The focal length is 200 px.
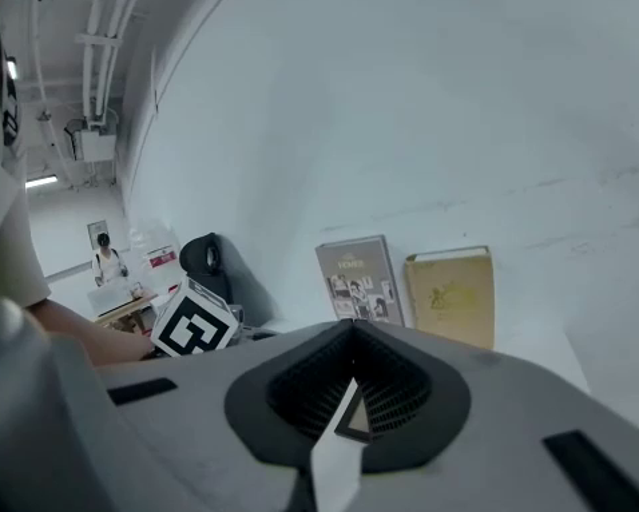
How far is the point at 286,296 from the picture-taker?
0.710 meters

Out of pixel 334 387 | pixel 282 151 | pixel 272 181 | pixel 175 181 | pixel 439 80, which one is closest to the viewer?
pixel 334 387

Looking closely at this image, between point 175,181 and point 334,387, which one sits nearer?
point 334,387

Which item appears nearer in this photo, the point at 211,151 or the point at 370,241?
the point at 370,241

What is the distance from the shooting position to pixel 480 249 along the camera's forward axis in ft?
0.977

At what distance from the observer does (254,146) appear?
1.865 feet

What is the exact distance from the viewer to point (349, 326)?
0.104 m

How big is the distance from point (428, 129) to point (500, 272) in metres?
0.312

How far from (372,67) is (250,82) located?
0.419 m

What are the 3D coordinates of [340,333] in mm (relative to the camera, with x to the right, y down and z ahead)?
(10, 39, 99)

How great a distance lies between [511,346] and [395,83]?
59.6 centimetres

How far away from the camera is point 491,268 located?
27.0 centimetres

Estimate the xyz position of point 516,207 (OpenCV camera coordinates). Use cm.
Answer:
(34.2, -7.4, 24.6)

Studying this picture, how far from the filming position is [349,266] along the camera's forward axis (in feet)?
1.496

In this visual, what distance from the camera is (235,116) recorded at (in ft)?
1.912

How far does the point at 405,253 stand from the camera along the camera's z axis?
0.404m

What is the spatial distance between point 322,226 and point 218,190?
0.528 m

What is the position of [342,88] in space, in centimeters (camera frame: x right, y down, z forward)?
(3.9, -36.4, 35.2)

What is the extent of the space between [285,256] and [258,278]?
8.23 inches

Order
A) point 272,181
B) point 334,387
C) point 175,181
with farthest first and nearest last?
1. point 175,181
2. point 272,181
3. point 334,387

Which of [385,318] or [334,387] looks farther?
[385,318]

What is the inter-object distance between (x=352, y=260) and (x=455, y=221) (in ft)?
0.756

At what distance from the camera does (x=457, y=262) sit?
0.304m
